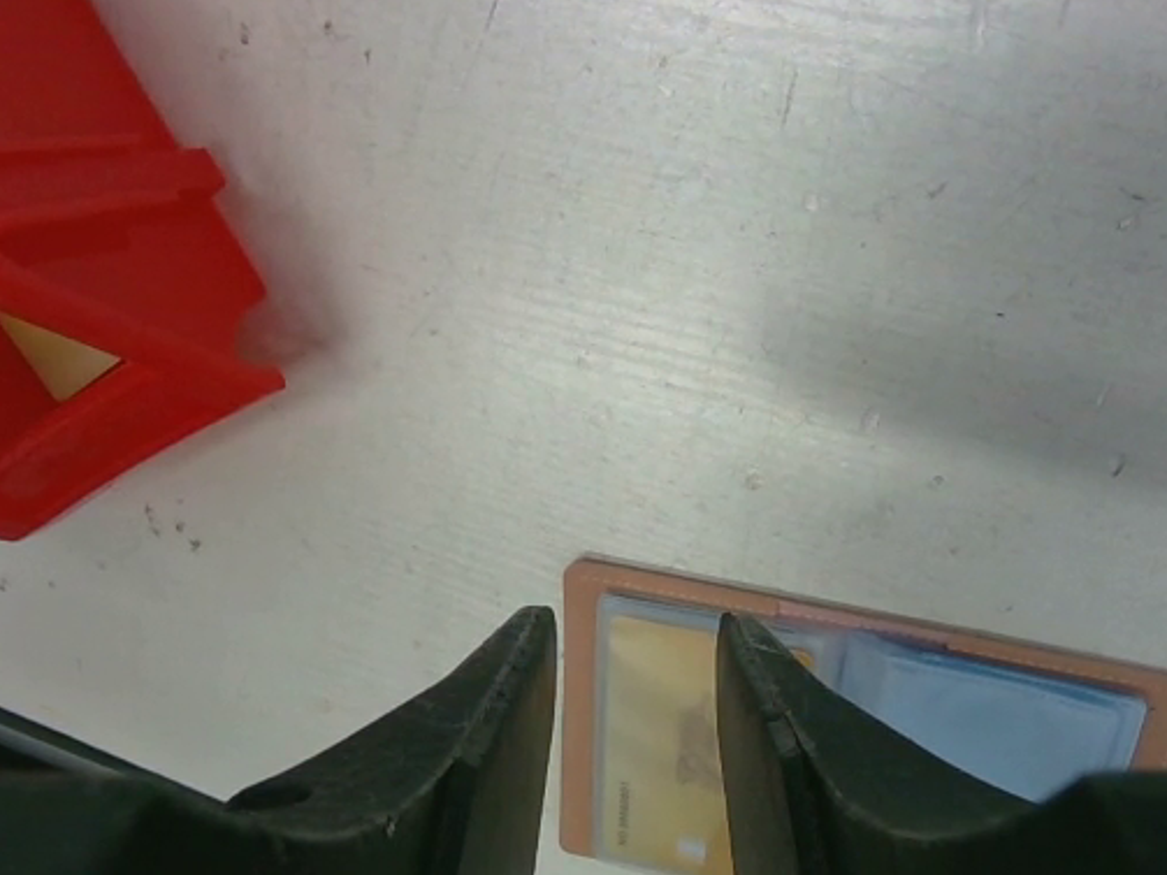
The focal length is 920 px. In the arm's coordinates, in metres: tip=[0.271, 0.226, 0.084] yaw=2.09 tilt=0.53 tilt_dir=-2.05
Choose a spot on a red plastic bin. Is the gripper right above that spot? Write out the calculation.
Red plastic bin: at (87, 286)
Going straight down, the gripper lands at: (743, 453)
Gap right in the picture ≈ -0.132 m
Gap up in the picture ≈ 0.042 m
Picture right, in the arm's axes = (cos(yaw), sin(yaw)) = (cos(2.09), sin(2.09)) = (-0.496, 0.868)
Picture up, in the arm's axes = (-sin(yaw), cos(yaw)) = (-0.868, -0.496)
Move = gap right × picture right + gap up × picture up = -0.132 × (-0.496, 0.868) + 0.042 × (-0.868, -0.496) = (0.029, -0.135) m
New position = tip + move = (0.271, 0.226) + (0.029, -0.135) = (0.300, 0.091) m
Distance to move = √(0.029² + (-0.135)²) = 0.138 m
Lined up (within 0.02 m)? 0.138 ≥ 0.02, so no
